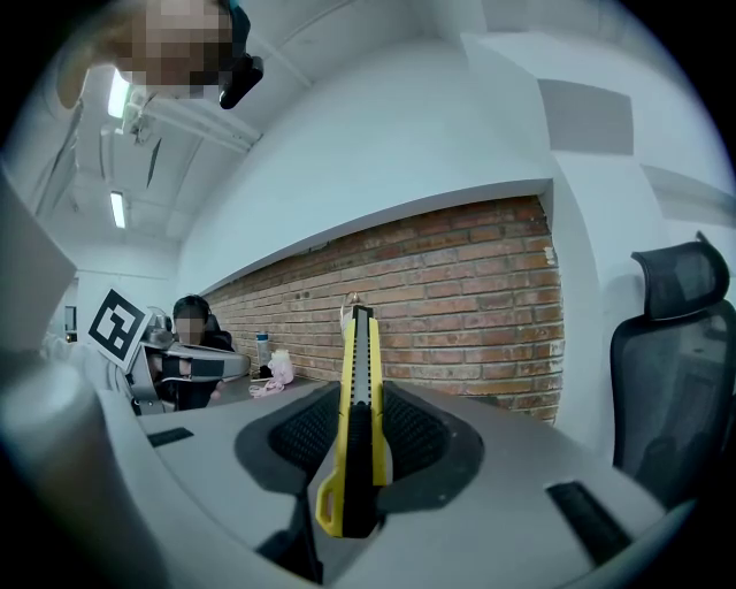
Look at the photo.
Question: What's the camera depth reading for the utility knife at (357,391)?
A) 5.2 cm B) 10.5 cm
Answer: B)

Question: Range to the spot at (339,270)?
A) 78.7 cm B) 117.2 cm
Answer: A)

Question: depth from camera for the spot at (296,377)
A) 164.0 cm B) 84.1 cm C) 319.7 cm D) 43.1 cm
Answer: B)

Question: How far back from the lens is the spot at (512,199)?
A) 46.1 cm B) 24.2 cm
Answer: A)

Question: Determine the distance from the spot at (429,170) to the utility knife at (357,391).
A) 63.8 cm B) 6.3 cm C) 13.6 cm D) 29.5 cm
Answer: A)

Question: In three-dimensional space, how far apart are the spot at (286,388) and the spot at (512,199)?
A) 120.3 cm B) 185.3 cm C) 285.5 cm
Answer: A)

